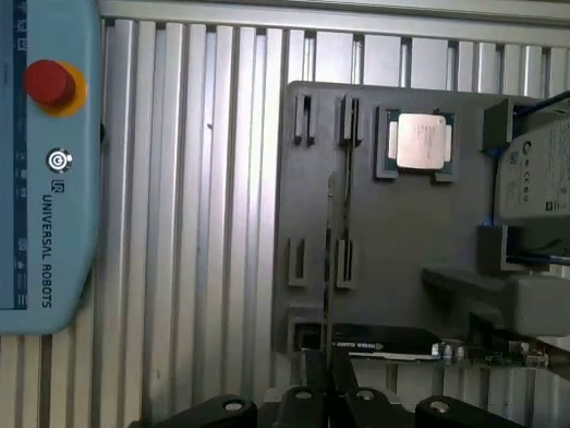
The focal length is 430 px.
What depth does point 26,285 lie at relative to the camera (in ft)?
0.984

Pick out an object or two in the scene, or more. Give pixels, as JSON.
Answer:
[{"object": "ram", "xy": [329, 274]}]

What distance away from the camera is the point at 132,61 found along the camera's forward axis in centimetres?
35.0

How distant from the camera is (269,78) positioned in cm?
35.3

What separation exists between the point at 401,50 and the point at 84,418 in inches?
15.42

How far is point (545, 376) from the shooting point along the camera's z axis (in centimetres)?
35.1

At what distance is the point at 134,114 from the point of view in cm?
34.8

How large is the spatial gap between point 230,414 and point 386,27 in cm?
34.1

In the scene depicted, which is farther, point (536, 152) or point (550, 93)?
point (550, 93)

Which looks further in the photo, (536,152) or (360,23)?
(360,23)

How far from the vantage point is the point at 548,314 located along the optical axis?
8.01 inches

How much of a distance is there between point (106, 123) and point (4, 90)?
2.75 inches

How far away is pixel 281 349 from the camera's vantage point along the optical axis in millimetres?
342

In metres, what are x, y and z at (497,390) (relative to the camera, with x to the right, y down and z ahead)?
(0.179, 0.148, 0.349)

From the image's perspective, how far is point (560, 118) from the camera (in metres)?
0.269

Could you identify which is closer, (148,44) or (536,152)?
(536,152)

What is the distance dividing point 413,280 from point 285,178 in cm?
13.1

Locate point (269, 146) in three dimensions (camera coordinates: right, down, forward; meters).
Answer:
(-0.012, -0.054, 0.350)
